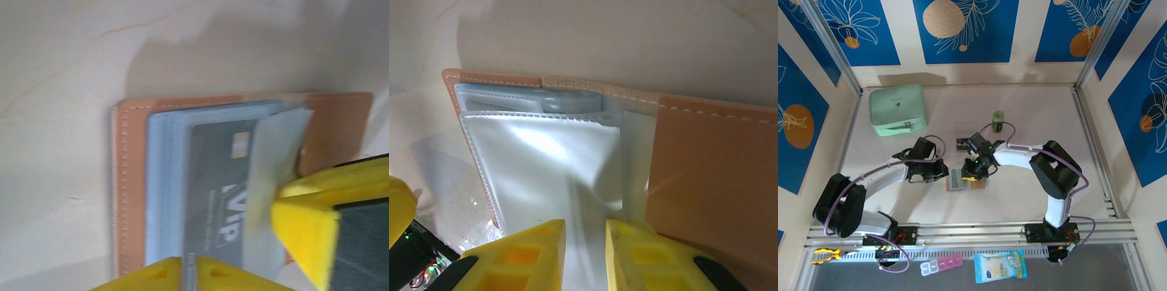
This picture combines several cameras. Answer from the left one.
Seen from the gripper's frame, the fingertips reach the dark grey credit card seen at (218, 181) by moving 1 cm right, 1 cm up and 4 cm forward.
